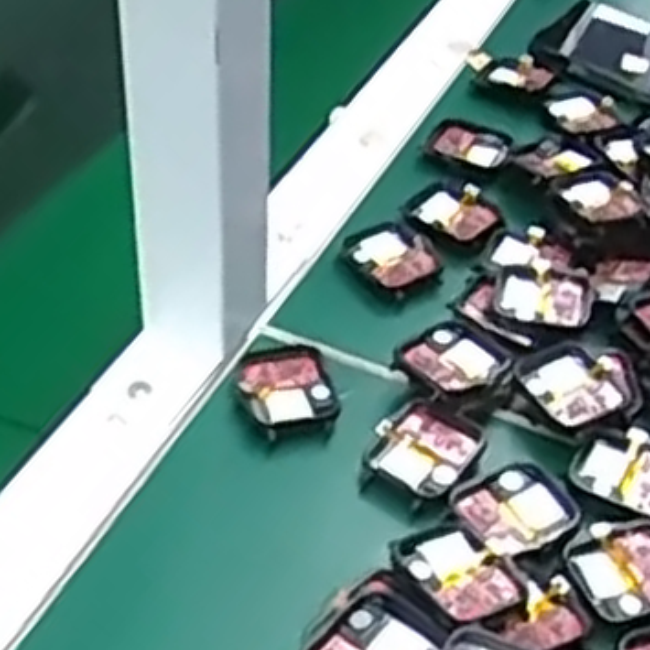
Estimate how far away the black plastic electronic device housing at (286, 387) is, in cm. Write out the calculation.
Edges: (238, 401), (331, 380)
True size ≈ 3.9 cm
Size in pixels = √((331 - 238)² + (401 - 380)²) = 95 px
Focal length ≈ 1230 px
Distance = focal length × true size / size in pixels = 1230 × 3.9 / 95 = 50.5 cm
